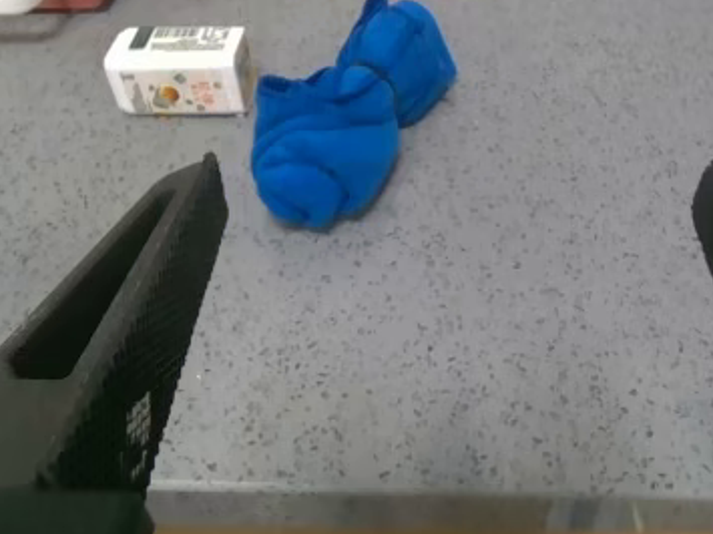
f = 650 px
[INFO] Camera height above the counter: 254 millimeters.
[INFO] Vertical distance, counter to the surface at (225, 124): 0 millimeters.
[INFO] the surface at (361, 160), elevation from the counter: 35 millimeters.
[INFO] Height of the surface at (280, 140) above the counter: 49 millimeters.
